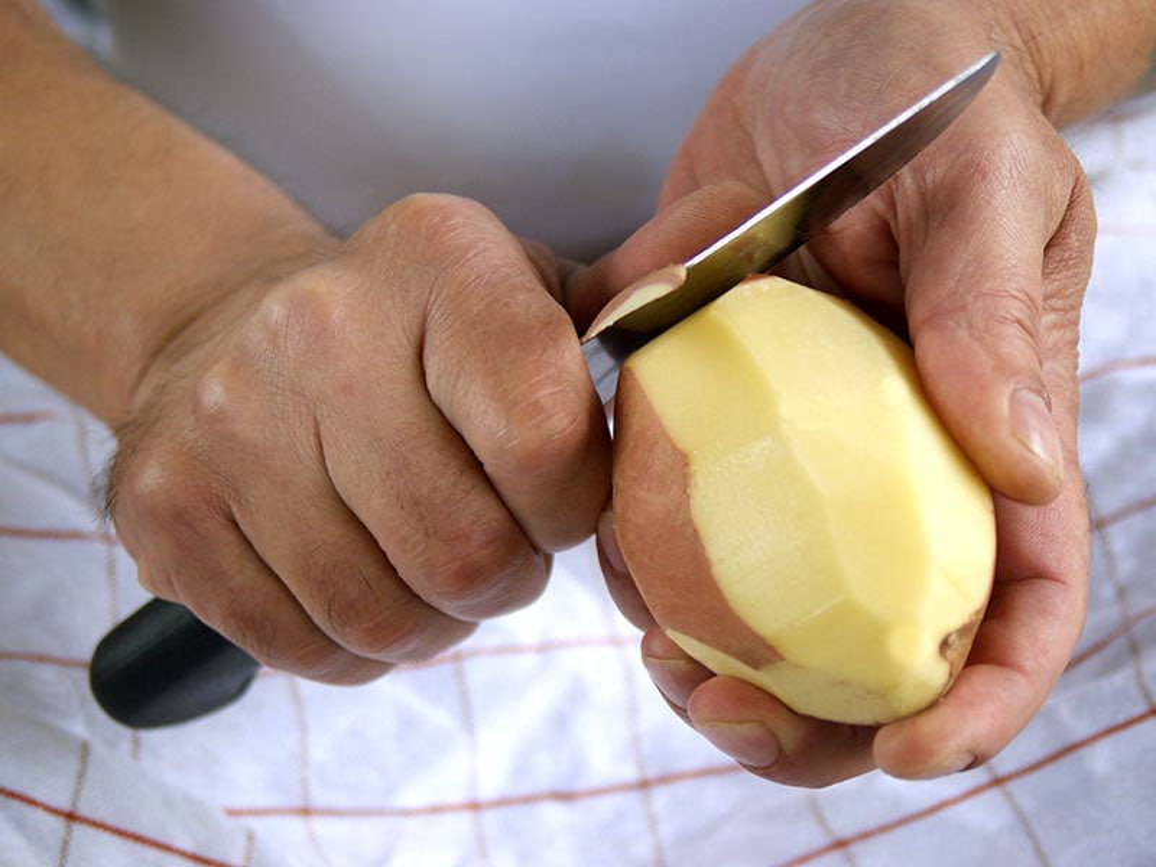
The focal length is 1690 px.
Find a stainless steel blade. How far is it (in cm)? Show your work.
Location: (794, 213)
Endpoints: (585, 337), (999, 57)
Apparent size = sqrt((999 - 585)^2 + (337 - 57)^2) = 500 px
Physical size: about 8.9 cm
Distance = focal length * physical size / apparent size = 1690 * 8.9 / 500 = 30.1 cm
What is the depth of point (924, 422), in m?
0.287
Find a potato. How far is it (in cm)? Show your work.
Location: (799, 503)
Endpoints: (691, 317), (916, 707)
Apparent size = sqrt((916 - 691)^2 + (707 - 317)^2) = 450 px
Physical size: about 7.6 cm
Distance = focal length * physical size / apparent size = 1690 * 7.6 / 450 = 28.5 cm
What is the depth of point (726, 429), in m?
0.286
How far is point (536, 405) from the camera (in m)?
0.309
